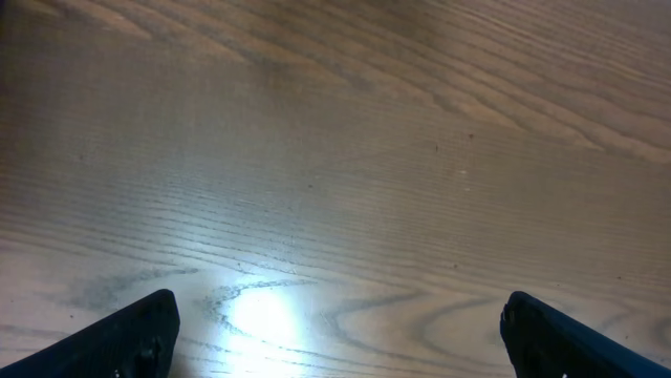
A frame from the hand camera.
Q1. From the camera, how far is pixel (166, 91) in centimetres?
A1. Around 26.8 centimeters.

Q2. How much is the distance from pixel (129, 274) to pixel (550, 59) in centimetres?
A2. Approximately 44.1 centimeters.

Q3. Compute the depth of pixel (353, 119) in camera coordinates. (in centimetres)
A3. Roughly 30.4 centimeters.

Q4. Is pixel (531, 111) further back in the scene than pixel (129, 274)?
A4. Yes.

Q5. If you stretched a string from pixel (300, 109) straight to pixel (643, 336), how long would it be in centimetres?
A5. Around 51.0 centimeters, point to point.

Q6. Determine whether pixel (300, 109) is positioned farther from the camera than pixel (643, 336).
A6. No.

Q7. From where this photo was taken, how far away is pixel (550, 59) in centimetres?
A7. It's about 33.6 centimeters away.

